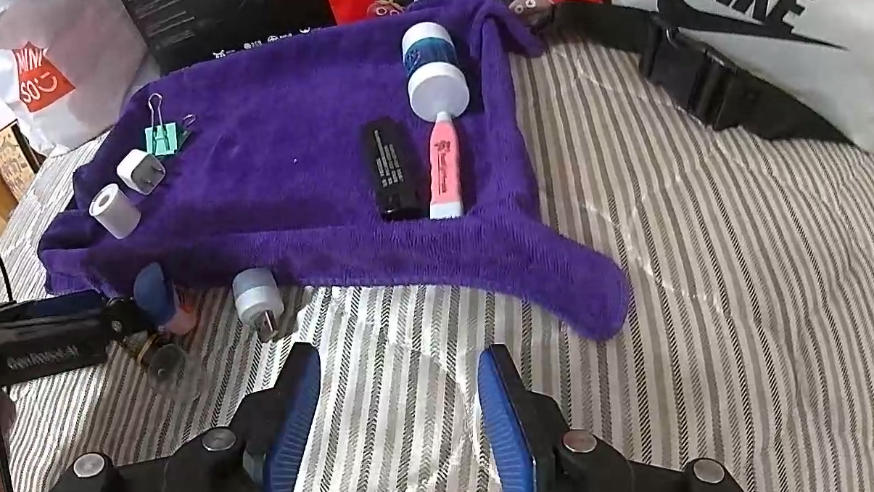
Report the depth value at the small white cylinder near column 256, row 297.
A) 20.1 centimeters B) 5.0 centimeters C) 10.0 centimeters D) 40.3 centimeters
A
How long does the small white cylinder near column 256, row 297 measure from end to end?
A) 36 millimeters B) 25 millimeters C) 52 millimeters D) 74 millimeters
A
